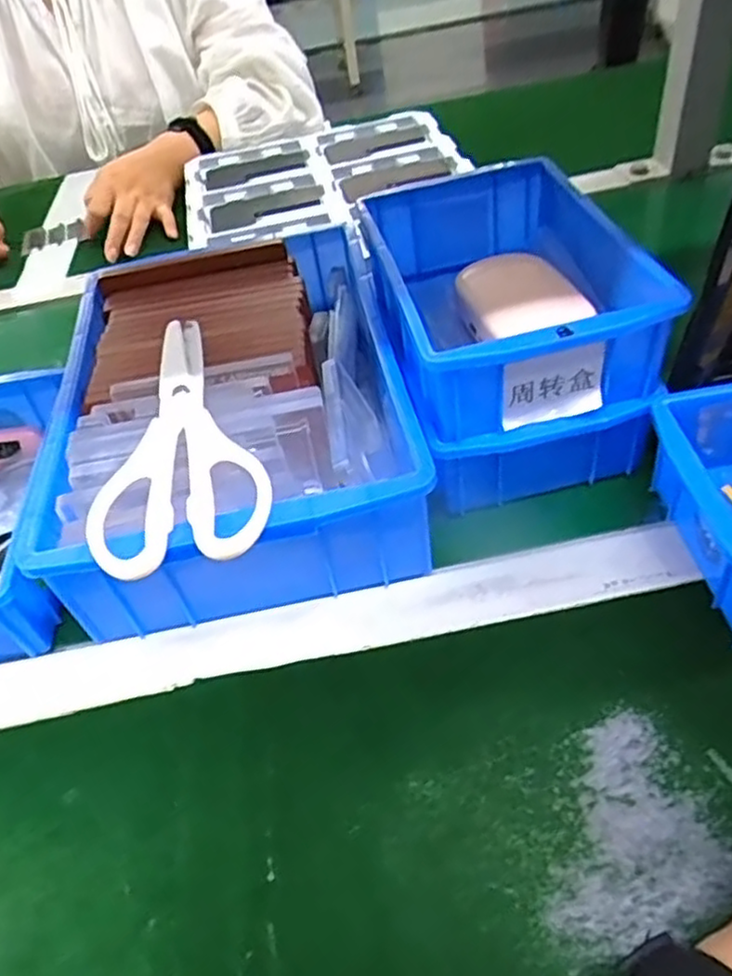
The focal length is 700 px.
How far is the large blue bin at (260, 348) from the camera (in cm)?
43.5
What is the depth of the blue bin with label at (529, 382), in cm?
43.4
